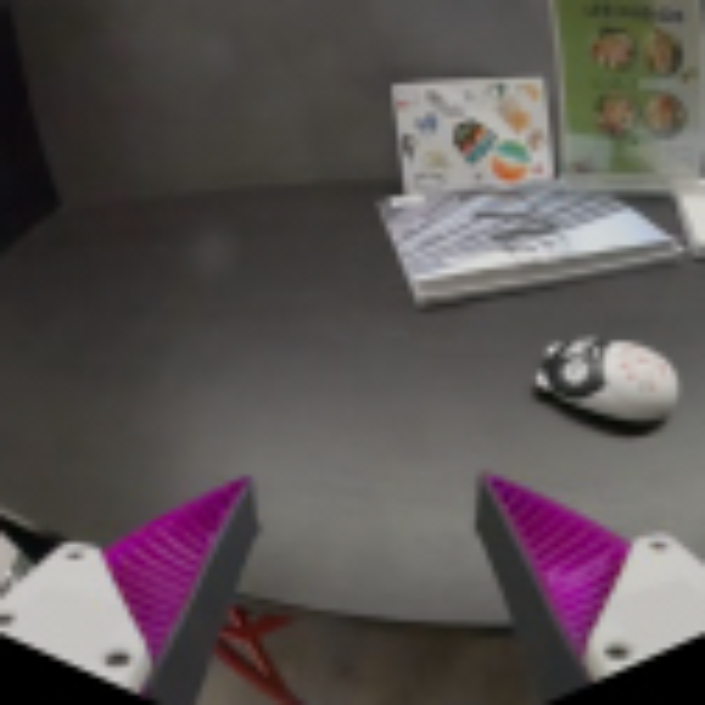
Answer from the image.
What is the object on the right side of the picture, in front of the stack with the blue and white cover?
It looks like a white computer mouse with a black and white design at one end.
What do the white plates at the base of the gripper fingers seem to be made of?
They seem to be made of hard plastic.
How far back from the lens is point (663, 209)? Give it in mm. Digits only.
528
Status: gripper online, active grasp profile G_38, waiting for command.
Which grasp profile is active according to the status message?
Grasp profile G_38.
Tell me: the grey table at (232, 316) or point (137, 153), which is nearer the camera?
grey table at (232, 316)
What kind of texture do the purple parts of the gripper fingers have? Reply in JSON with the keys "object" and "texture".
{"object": "purple gripper parts", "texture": "ridged"}
Would point (623, 338) be more than 900 millimetres from the camera in this shot? Yes or no?
No
